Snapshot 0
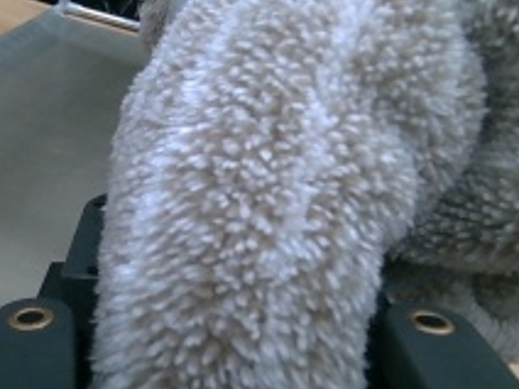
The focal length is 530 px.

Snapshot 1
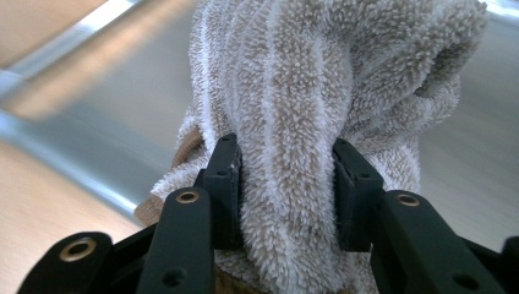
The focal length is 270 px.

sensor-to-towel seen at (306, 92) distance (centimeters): 8.0
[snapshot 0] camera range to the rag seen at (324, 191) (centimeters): 7.1
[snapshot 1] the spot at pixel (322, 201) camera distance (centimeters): 7.7
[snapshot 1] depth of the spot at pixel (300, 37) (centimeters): 8.1
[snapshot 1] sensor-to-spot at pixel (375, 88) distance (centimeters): 8.8
